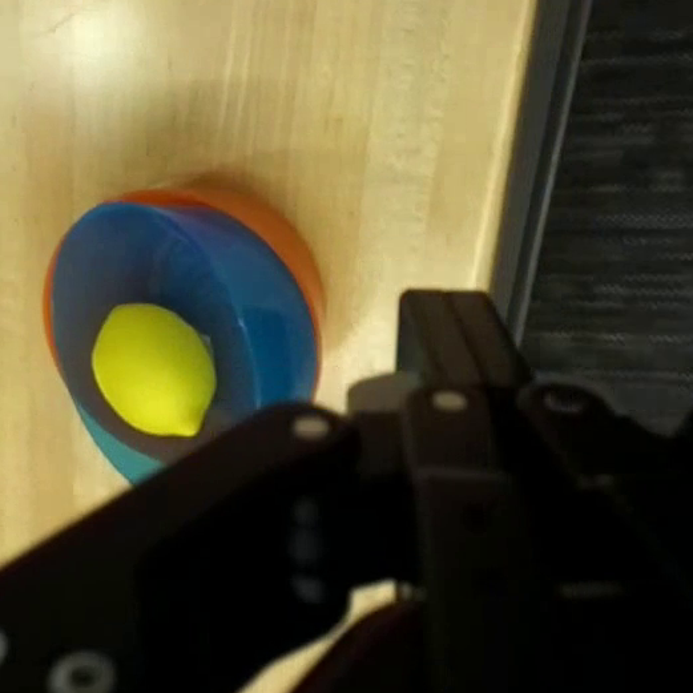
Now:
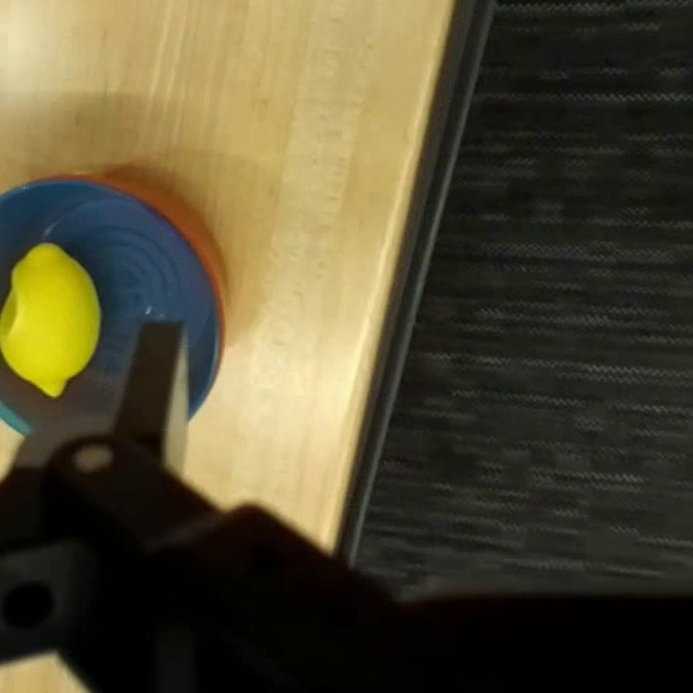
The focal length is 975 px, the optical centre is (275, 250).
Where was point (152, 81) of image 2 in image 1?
[221, 107]
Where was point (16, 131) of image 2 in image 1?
[89, 164]
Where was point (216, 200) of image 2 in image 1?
[294, 226]
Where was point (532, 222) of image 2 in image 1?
[650, 192]
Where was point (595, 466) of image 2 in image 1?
out of view
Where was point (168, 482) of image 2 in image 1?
on the gripper
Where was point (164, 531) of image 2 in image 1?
on the gripper
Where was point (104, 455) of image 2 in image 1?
on the gripper
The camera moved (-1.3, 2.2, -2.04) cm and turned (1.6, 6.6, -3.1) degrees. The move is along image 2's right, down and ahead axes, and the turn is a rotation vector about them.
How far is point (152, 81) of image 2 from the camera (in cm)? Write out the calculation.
Match in image 1: (221, 107)
Lens distortion: small
Without the rotation = (221, 107) rotated by (-1.6, -6.6, 3.1) degrees = (115, 127)
Disparity in y = 127 − 81 = 46 px
Pixels from centre = 127 − 250 = -123 px
Depth = (focal length × move down − pixels from centre × move ahead) ÷ disparity = (975 × 2.2 − (-123) × (-2.04)) ÷ 46 = (2145 − 250.92) ÷ 46 = 1894.08 ÷ 46 = 41.2 cm
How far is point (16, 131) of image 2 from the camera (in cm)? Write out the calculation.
Match in image 1: (89, 164)
Lens distortion: small
Without the rotation = (89, 164) rotated by (-1.6, -6.6, 3.1) degrees = (-26, 176)
Disparity in y = 176 − 131 = 45 px
Pixels from centre = 176 − 250 = -74 px
Depth = (focal length × move down − pixels from centre × move ahead) ÷ disparity = (975 × 2.2 − (-74) × (-2.04)) ÷ 45 = (2145 − 150.96) ÷ 45 = 1994.04 ÷ 45 = 44.3 cm
